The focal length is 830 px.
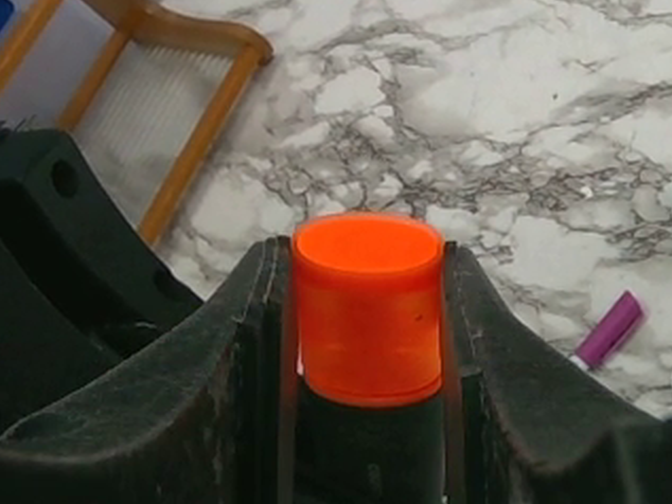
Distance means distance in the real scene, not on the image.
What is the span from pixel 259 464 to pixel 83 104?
67.7 cm

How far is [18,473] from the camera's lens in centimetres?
4.5

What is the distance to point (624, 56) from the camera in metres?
0.48

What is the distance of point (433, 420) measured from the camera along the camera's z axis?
17.4cm

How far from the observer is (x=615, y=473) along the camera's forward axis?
0.03 metres

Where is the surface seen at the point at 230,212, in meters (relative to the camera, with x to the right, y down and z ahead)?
(-0.075, -0.029, 0.601)

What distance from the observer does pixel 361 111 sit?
57.5cm

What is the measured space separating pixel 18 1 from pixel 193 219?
24.4 cm

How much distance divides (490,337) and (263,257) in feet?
0.17

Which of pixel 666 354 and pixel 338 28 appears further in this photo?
pixel 338 28

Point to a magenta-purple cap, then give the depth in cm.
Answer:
(611, 325), 41.0 cm

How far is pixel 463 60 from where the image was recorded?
546 millimetres

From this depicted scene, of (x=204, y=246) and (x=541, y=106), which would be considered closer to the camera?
(x=541, y=106)

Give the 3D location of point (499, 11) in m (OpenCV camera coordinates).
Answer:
(0.111, -0.164, 0.547)

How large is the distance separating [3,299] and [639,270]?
348 mm

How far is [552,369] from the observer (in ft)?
0.30

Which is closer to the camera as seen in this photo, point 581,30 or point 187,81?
point 581,30

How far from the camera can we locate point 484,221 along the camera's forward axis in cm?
48.6
